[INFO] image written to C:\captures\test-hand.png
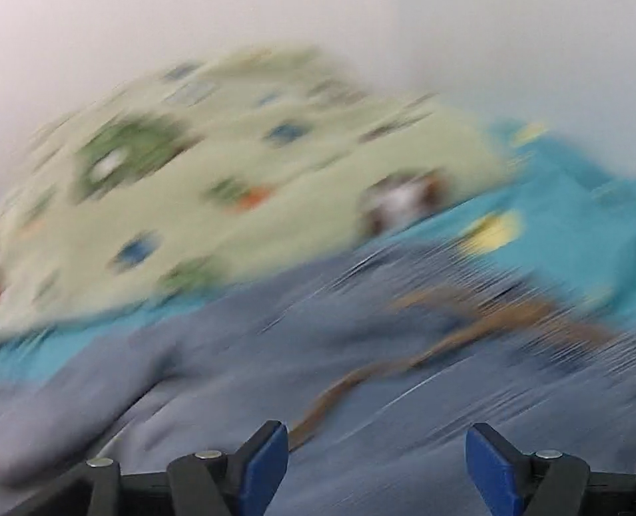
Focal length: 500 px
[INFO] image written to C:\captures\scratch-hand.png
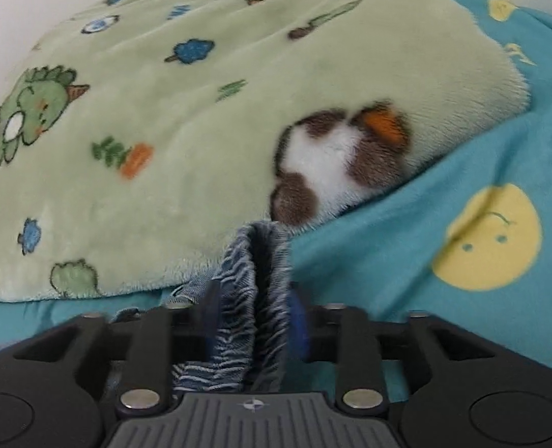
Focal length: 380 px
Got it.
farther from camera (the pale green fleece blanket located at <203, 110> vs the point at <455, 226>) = the pale green fleece blanket located at <203, 110>
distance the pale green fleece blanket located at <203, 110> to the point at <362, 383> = 0.299 m
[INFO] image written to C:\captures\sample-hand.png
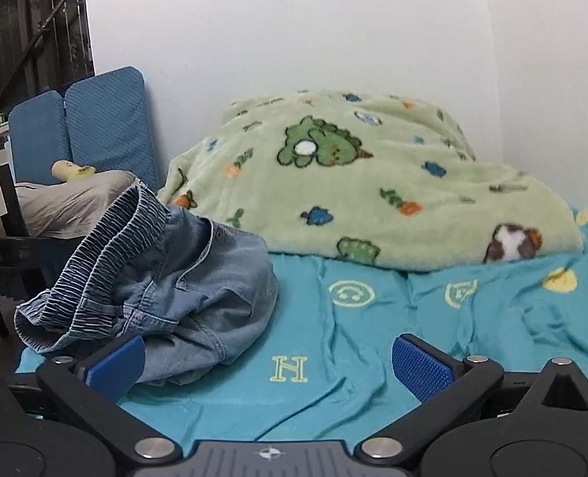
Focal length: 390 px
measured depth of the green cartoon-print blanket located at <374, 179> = 0.707 m
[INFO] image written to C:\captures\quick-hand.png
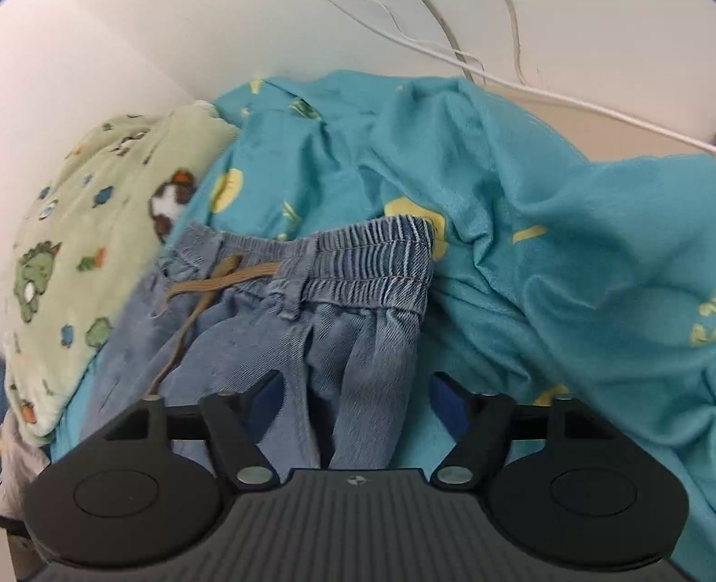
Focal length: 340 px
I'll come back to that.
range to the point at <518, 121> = 0.176 m
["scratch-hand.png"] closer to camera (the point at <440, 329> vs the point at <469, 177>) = the point at <440, 329>
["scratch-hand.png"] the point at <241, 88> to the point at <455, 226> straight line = 0.217 m
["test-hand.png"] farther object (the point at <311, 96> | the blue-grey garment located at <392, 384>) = the point at <311, 96>
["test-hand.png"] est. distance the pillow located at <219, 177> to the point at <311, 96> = 0.286 m
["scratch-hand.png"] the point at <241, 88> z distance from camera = 0.315 m
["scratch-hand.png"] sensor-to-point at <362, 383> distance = 0.065 m
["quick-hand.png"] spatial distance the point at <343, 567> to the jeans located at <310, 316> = 0.154 m
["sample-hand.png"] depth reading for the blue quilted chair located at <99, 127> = 1.219 m
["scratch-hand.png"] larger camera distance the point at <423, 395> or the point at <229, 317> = the point at <229, 317>
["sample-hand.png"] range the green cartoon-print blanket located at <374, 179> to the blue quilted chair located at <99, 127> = 1.024 m
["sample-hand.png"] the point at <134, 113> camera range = 1.212 m
